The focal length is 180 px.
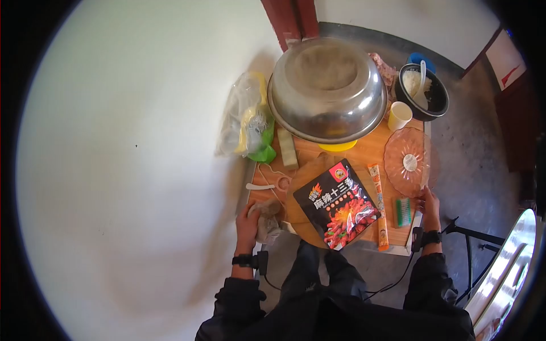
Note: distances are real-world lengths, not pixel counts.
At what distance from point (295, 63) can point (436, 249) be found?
1.960 ft

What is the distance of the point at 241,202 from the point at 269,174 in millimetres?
161

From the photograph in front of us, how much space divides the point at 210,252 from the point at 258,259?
0.186 meters

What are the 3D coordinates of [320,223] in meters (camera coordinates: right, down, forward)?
(0.076, 0.095, 0.343)

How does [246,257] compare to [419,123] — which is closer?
[246,257]

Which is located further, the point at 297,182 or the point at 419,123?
the point at 419,123

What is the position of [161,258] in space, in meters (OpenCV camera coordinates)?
(-0.363, 0.244, 0.386)

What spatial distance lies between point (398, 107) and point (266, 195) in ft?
1.715

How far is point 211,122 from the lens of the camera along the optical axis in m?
0.403

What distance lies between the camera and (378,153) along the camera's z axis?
1.705 ft

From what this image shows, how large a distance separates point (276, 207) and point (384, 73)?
1.944ft

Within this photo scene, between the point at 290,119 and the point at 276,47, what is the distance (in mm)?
413

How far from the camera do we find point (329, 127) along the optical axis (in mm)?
428

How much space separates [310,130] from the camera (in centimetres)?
44.7

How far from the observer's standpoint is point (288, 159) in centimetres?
55.1

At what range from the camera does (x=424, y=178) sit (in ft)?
1.574

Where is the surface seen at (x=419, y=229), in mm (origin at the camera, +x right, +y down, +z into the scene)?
(383, 147, 364)

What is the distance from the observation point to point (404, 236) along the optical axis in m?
0.477

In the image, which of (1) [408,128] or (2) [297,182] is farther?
(1) [408,128]

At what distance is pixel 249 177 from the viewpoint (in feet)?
2.102

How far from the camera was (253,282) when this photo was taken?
0.382m
